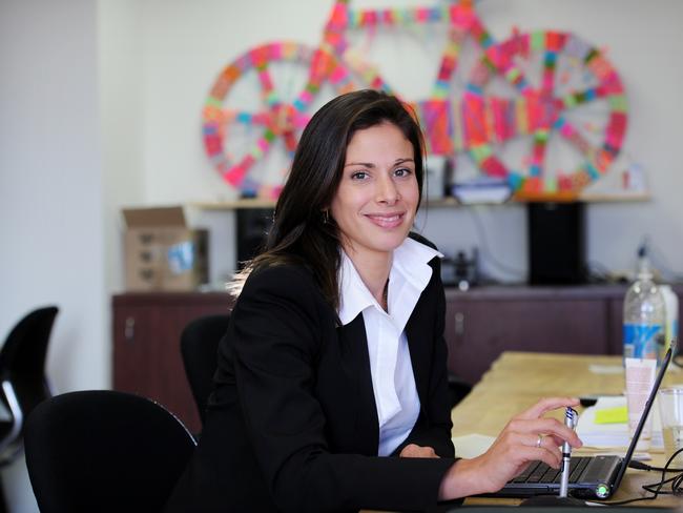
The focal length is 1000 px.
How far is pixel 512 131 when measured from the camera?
4832mm

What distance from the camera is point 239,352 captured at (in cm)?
160

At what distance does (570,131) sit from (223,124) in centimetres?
172

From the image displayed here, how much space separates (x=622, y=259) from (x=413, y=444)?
333 cm

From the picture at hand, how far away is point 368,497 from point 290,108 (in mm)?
3704

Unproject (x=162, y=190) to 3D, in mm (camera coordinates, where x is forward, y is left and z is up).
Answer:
(5137, 920, 337)

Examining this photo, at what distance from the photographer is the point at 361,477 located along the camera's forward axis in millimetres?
1449

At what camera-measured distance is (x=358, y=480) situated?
145 centimetres

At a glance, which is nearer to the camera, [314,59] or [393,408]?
[393,408]

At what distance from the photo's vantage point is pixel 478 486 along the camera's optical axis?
141 centimetres

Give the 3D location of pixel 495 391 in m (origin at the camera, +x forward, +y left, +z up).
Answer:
(2.71, -0.42, -0.37)

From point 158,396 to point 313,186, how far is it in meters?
3.03

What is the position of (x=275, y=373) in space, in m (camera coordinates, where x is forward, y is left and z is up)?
(1.56, 0.10, -0.18)

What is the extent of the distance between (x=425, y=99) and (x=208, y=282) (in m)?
1.42

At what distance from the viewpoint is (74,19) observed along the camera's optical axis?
183 inches

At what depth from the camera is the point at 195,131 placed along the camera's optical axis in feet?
16.8

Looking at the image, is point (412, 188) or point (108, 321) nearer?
point (412, 188)

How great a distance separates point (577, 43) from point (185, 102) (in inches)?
77.6

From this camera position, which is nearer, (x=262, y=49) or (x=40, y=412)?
(x=40, y=412)

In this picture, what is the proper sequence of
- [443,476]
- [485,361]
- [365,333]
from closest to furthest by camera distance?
[443,476] < [365,333] < [485,361]

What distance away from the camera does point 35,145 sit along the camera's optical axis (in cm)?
472

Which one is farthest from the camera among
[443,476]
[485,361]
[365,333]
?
[485,361]

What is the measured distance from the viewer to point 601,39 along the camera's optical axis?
4.82 m
